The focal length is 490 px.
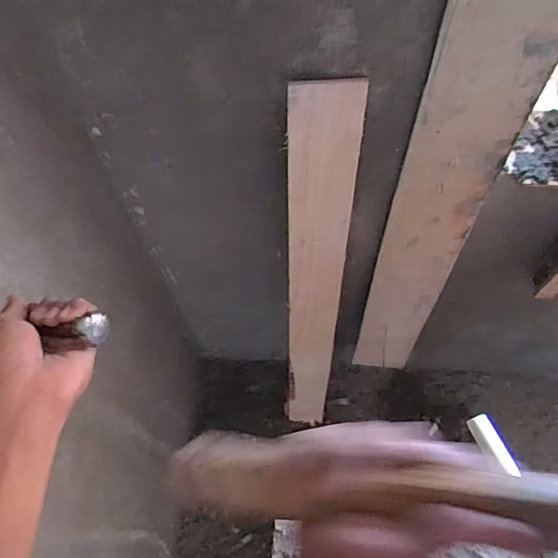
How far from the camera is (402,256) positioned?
0.910 meters

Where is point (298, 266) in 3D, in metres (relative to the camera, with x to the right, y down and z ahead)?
(0.035, -0.022, 0.861)

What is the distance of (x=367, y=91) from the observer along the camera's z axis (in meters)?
0.605

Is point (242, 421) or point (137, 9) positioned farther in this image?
point (242, 421)

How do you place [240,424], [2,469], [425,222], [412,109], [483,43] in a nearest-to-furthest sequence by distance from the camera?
1. [2,469]
2. [483,43]
3. [412,109]
4. [425,222]
5. [240,424]

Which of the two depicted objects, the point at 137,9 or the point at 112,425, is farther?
the point at 112,425

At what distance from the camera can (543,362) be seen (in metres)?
1.334

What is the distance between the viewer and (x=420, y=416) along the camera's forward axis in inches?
59.92

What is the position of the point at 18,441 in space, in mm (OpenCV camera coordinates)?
(-168, 105, 315)

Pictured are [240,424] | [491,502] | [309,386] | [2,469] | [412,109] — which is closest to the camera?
[491,502]

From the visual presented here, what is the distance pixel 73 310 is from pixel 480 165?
57.5 cm

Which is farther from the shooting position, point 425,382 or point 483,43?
point 425,382

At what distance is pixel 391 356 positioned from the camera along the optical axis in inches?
48.69

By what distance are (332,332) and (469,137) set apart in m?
0.516

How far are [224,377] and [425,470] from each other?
1307 millimetres

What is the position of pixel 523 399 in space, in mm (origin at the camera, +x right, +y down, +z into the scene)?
(731, 360, 1456)

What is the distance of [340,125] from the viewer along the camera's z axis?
64.1 centimetres

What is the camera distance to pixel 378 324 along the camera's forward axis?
1.156 metres

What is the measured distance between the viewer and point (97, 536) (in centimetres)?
80.2

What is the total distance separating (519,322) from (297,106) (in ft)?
3.308

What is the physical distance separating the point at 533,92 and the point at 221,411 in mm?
1231

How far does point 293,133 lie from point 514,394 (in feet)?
4.063

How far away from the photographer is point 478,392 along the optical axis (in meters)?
1.464
